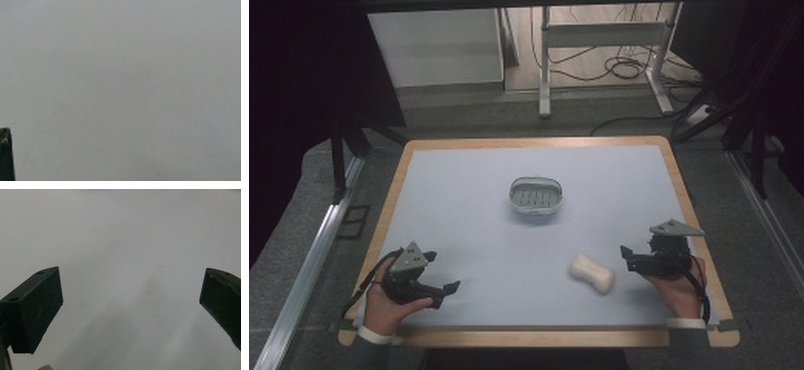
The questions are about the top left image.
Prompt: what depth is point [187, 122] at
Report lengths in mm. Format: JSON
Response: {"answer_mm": 176}

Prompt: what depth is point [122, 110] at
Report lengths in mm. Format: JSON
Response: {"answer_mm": 180}

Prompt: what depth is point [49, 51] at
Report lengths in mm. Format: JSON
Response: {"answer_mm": 208}

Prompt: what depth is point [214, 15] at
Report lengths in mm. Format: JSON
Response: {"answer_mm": 229}

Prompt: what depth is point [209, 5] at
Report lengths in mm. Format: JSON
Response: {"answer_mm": 236}

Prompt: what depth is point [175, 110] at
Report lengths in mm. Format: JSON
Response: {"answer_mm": 181}

